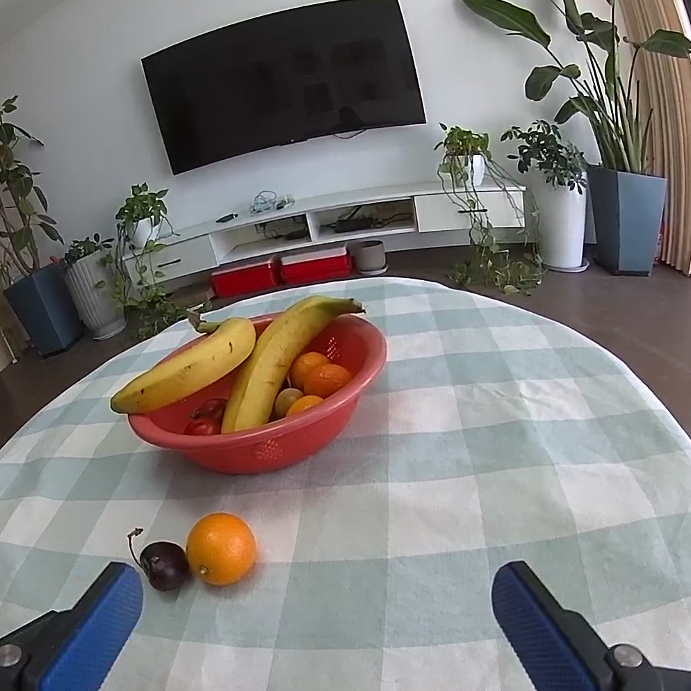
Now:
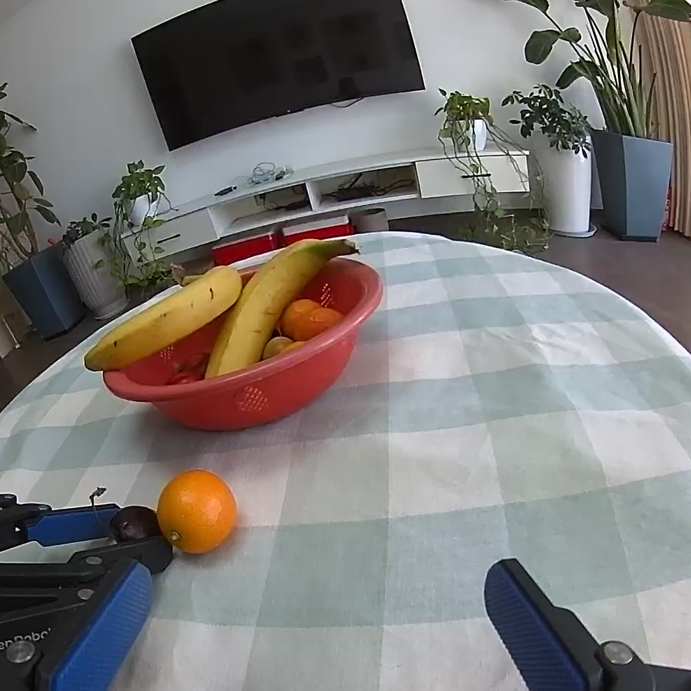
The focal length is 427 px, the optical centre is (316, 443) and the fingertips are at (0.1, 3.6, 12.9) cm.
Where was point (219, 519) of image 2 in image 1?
[242, 556]
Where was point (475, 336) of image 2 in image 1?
[468, 391]
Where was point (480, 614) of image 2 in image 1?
[465, 638]
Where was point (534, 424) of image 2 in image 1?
[516, 477]
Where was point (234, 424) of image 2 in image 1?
[251, 470]
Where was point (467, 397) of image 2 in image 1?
[459, 450]
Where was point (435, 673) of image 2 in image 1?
[428, 686]
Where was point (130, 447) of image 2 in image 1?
[149, 483]
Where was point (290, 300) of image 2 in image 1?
[299, 352]
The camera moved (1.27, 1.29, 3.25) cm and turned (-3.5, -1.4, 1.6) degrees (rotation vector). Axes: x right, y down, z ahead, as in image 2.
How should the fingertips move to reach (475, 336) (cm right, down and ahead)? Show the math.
In image 1: (468, 391)
Lens distortion: too large to triangulate
Depth by eye ≈ 28.6 cm
Right of the camera ≈ 11.5 cm
Down from the camera ≈ -7.8 cm
From the fingertips = (right, down, depth) - fingertips = (11.5, -7.8, 28.6) - (0.1, 3.6, 12.9) = (11.4, -11.4, 15.7) cm
Between the fingers? no
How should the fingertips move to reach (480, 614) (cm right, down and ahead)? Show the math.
In image 1: (465, 638)
Lens distortion: too large to triangulate
Depth by eye ≈ 14.7 cm
Right of the camera ≈ 6.3 cm
Down from the camera ≈ 6.6 cm
From the fingertips = (right, down, depth) - fingertips = (6.3, 6.6, 14.7) - (0.1, 3.6, 12.9) = (6.2, 3.0, 1.8) cm
Between the fingers? no
